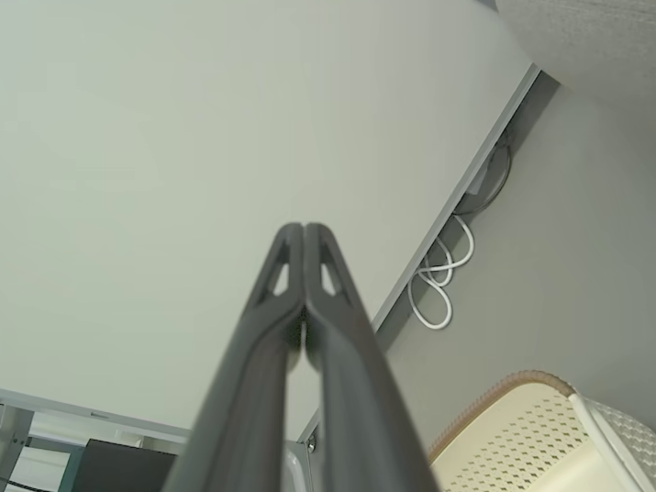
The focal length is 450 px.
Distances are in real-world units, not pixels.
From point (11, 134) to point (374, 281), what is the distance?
61.6 cm

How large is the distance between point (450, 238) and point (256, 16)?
522 mm

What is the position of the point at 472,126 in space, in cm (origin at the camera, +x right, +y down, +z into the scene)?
(22.8, -19.1, 71.2)

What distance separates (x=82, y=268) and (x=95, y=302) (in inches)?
2.73

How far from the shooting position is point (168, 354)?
827 mm

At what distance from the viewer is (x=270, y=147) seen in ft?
2.18

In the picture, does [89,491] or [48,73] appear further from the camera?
[89,491]

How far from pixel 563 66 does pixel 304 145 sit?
0.40 m

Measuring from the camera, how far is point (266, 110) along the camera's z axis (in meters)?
0.64

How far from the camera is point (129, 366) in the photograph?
824 mm

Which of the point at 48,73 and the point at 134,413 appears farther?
the point at 134,413

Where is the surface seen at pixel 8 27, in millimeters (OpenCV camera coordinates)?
(-407, -277, 524)

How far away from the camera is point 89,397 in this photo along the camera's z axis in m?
0.84

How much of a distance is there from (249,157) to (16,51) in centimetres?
33.3

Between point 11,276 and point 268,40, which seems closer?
point 268,40

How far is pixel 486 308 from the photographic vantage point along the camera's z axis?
2.393 feet

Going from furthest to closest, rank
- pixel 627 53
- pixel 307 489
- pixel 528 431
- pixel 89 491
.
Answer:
pixel 89 491 → pixel 307 489 → pixel 528 431 → pixel 627 53

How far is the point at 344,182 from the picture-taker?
717mm

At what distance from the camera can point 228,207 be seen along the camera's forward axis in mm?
703

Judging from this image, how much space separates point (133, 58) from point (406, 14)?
0.38m

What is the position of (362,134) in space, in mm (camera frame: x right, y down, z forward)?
(52, -171, 683)

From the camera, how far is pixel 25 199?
25.04 inches

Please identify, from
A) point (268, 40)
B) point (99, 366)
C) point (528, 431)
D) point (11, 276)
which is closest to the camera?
point (528, 431)
